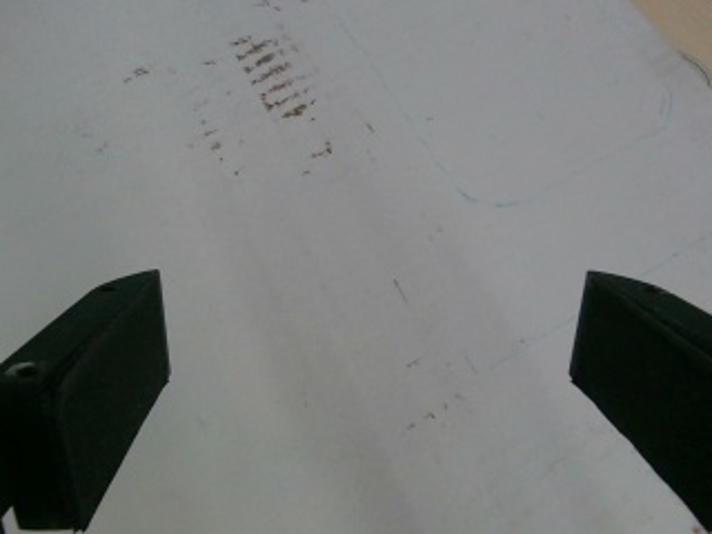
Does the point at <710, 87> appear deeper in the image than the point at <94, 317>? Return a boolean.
True
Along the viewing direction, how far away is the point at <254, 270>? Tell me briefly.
The point at <254, 270> sits 0.265 m from the camera.
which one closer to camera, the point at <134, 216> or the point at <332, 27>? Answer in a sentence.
Looking at the point at <134, 216> and the point at <332, 27>, what sits nearer the lens is the point at <134, 216>.
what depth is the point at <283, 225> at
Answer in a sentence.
Judging by eye, the point at <283, 225> is 0.275 m from the camera.
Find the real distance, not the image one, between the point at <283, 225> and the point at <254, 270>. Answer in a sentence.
The actual distance between the point at <283, 225> and the point at <254, 270> is close to 0.031 m.
